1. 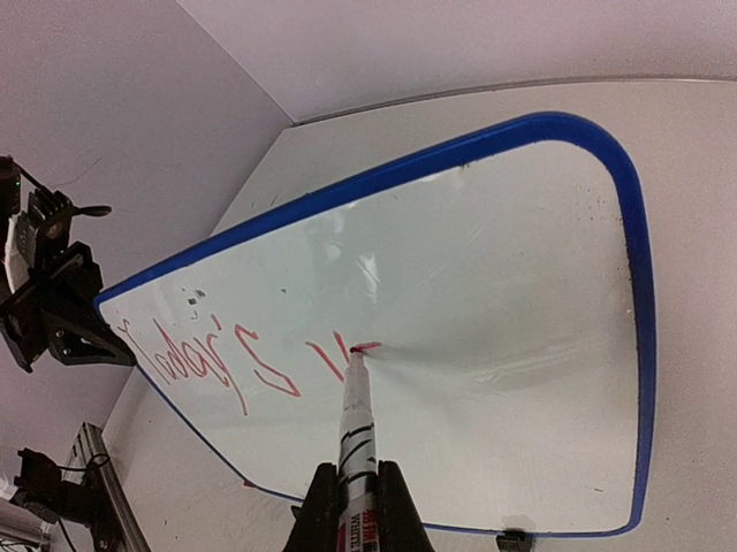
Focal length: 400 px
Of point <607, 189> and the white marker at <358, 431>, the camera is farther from the white marker at <358, 431>.
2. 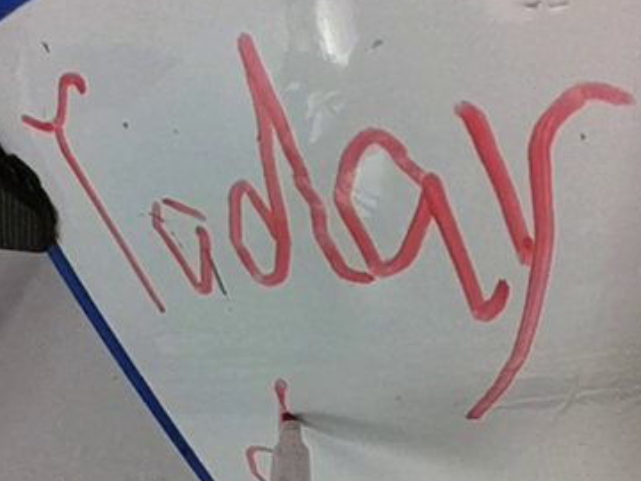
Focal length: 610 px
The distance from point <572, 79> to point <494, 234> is 2.6 cm.
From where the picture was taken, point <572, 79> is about 6.7 cm away.
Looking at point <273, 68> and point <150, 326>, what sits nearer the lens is point <273, 68>.
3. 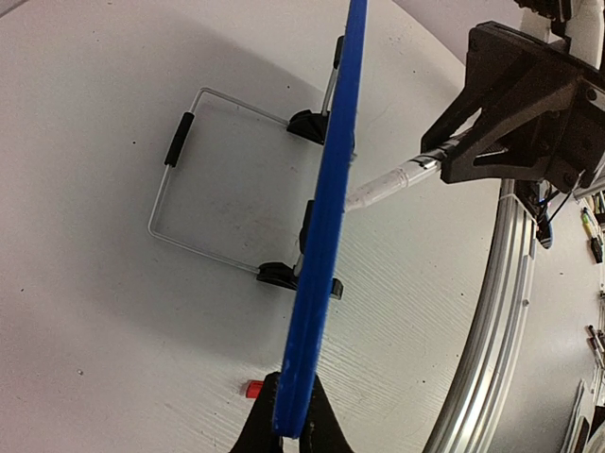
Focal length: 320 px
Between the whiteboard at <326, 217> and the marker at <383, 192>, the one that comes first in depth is the whiteboard.
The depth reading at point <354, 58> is 7.9 cm.
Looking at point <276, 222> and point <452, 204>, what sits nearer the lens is point <276, 222>.
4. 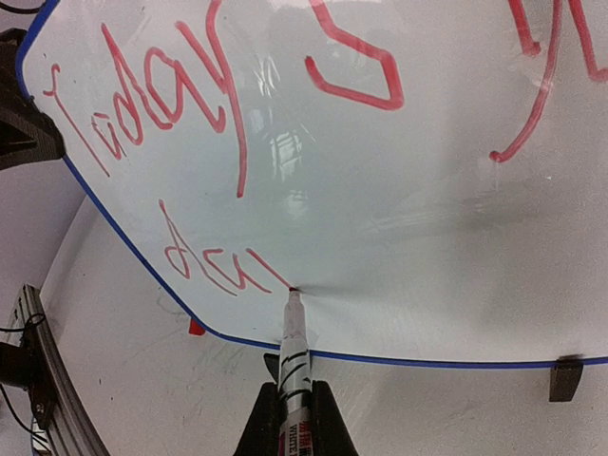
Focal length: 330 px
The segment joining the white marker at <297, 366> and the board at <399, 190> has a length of 6.2 cm.
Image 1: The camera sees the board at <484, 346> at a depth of 11.3 cm.
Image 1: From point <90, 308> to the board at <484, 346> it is 26.8 cm.
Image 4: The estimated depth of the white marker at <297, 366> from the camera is 9.8 cm.
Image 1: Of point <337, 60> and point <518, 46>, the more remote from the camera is point <337, 60>.
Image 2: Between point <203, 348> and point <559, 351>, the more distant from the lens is point <203, 348>.
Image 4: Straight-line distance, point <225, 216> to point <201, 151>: 2.8 cm.
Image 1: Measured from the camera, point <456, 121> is 45.4 cm away.
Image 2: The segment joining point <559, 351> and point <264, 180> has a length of 5.4 cm.
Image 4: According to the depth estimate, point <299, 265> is 12.4 cm from the camera.
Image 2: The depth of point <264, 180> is 9.8 cm.
